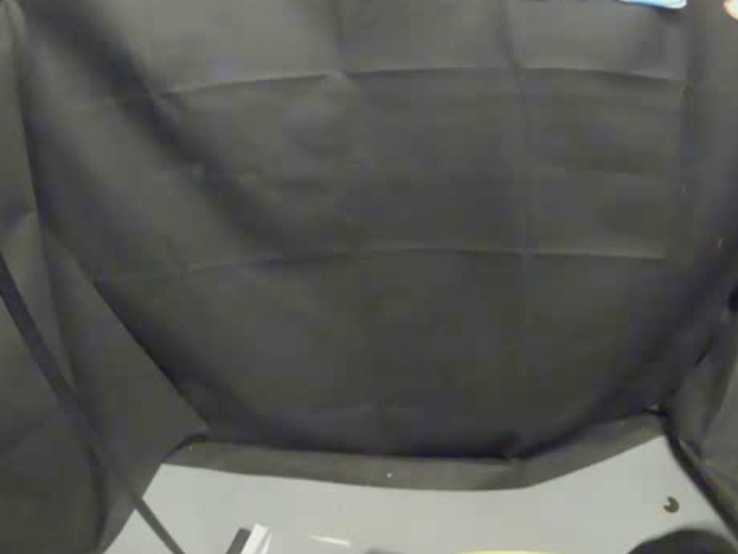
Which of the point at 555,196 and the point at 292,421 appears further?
the point at 292,421

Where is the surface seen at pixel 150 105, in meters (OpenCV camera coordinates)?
(-0.382, -0.368, 0.827)

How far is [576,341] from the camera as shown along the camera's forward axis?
94.3cm

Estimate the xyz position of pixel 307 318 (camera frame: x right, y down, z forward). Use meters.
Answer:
(-0.117, 0.089, 0.971)

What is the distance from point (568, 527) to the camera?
0.85 meters

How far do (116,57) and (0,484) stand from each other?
37.15 inches

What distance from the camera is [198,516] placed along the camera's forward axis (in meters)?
0.93

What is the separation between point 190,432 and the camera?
3.839 feet

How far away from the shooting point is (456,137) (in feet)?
2.71

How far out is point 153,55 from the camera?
790mm

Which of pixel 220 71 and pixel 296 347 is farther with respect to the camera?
pixel 296 347

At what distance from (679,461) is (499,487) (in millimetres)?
471

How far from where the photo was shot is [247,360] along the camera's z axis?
3.370 feet

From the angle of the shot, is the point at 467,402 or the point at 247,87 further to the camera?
the point at 467,402

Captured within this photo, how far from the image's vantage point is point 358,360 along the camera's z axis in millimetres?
1007

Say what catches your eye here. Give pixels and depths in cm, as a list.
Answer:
- grey floor (429,511): 92.3 cm

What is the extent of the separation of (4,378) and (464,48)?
1.05m

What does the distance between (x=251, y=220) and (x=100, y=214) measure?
1.029 ft
